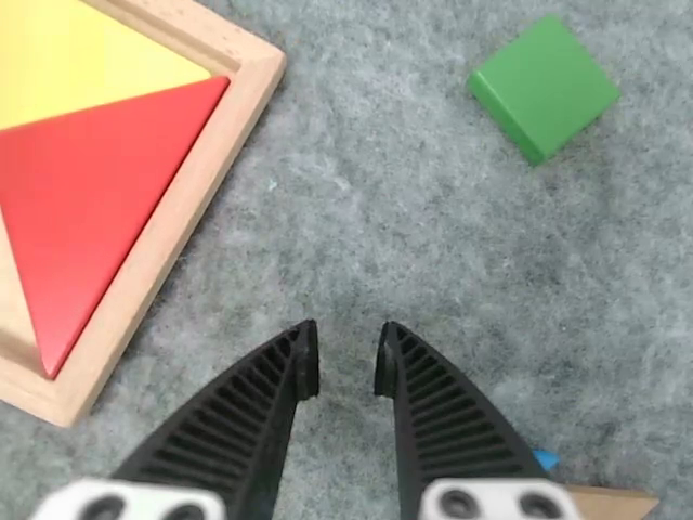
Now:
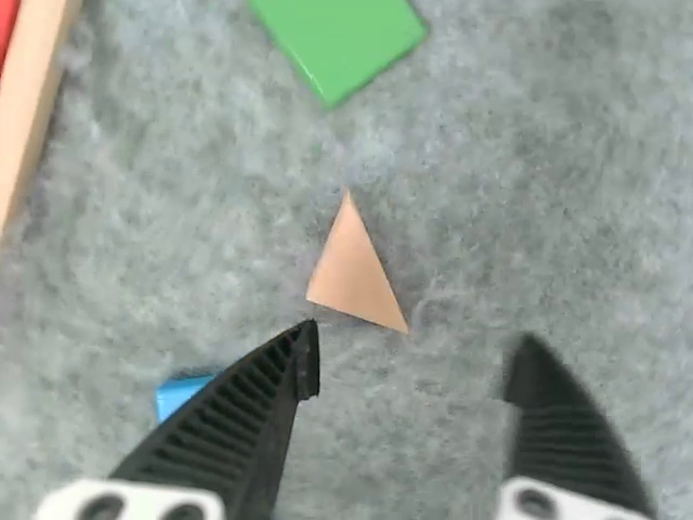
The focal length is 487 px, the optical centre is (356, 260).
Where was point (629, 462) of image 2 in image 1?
on the gripper
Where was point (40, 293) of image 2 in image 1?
hidden
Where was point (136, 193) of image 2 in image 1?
[370, 244]
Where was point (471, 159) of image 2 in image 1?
[667, 206]
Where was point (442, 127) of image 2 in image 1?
[636, 178]
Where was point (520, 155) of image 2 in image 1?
out of view
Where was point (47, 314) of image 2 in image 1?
hidden
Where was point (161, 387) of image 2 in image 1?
hidden
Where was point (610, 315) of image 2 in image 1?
out of view
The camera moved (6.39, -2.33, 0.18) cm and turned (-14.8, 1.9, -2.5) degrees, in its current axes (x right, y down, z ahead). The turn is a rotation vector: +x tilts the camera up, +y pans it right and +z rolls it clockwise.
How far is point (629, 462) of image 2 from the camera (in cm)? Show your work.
In image 1: it moves with the camera, so can't triangulate
Estimated depth ≈ 8.3 cm
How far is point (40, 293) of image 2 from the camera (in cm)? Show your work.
In image 1: hidden, so can't triangulate
Estimated depth ≈ 14.2 cm
